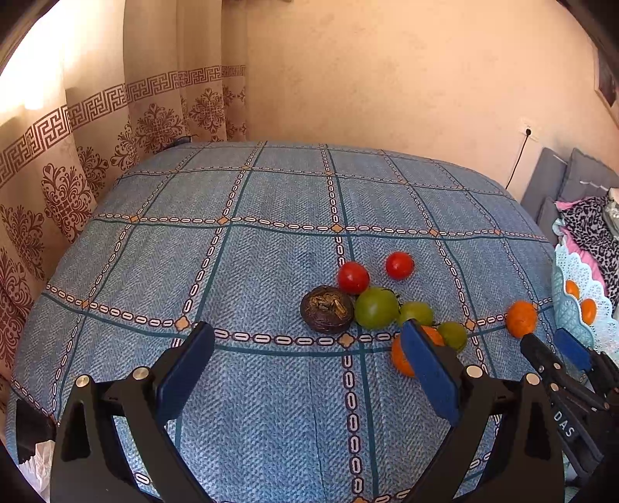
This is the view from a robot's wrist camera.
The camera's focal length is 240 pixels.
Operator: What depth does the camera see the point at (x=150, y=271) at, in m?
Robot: 0.195 m or so.
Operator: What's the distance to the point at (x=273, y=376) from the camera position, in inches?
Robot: Looks like 5.8 in.
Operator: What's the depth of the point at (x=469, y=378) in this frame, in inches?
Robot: 2.3 in from the camera.
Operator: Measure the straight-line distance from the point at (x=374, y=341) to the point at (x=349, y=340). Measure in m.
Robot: ~0.020 m
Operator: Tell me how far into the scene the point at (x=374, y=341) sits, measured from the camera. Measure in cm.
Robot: The point at (x=374, y=341) sits about 17.3 cm away.
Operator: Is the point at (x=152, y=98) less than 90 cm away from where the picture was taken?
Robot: yes
